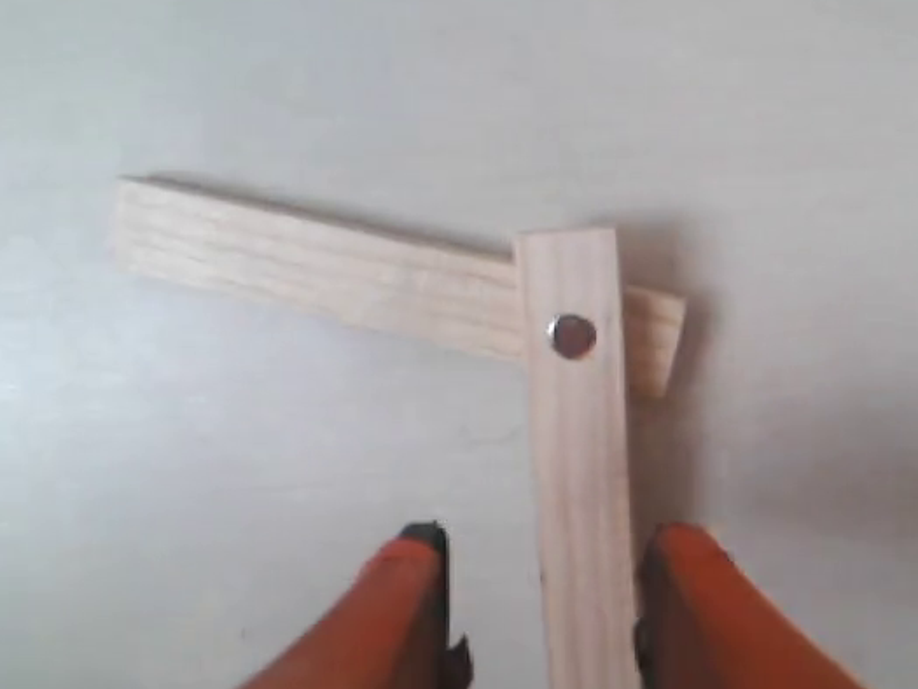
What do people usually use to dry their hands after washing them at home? A towel
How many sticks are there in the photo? There are two sticks.
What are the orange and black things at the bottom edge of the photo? They are the fingers of a gripper.
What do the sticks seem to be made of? Light-coloured wood
sideways offset the plain stick at (x=324, y=268) vs gripper
A rough figure will do. left by 4 centimetres
Is the holed stick at (x=577, y=501) inside 4 centimetres of the manipulator's finger tips? (yes/no) yes
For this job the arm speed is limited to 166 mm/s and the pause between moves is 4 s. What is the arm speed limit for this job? The arm speed limit is 166 mm/s.
